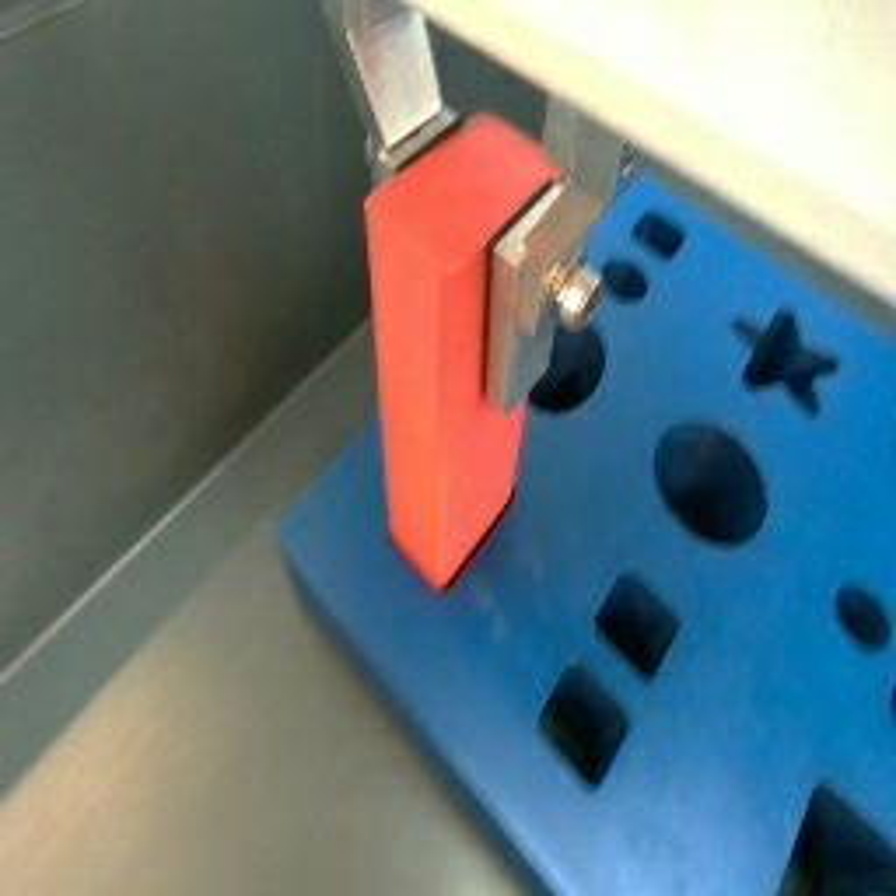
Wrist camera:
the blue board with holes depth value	18 centimeters
